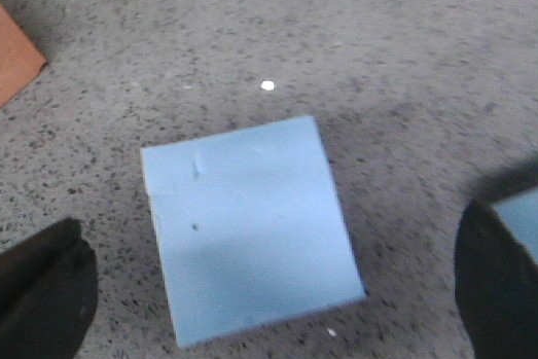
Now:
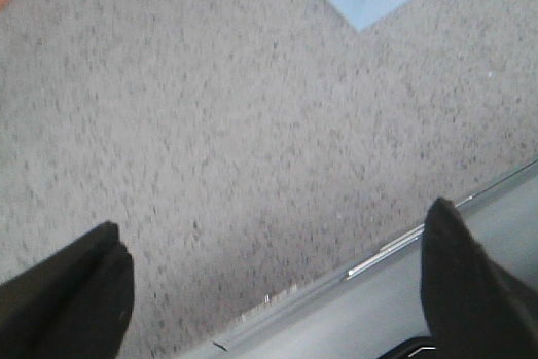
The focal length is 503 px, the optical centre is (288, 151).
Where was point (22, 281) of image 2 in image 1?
on the gripper
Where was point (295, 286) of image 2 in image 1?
out of view
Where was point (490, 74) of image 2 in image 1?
out of view
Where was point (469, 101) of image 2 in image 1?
out of view
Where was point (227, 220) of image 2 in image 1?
out of view
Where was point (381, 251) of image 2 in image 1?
out of view
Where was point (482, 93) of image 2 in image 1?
out of view
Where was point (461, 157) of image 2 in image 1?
out of view
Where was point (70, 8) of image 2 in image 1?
[65, 178]
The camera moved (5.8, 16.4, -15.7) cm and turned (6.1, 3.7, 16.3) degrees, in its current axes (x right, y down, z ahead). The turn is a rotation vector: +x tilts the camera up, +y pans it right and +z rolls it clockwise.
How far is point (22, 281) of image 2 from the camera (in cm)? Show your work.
In image 1: it moves with the camera, so can't triangulate
Depth by eye ≈ 8.0 cm
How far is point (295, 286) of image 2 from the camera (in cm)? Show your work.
In image 1: out of view, so can't triangulate
Depth by eye ≈ 29.9 cm
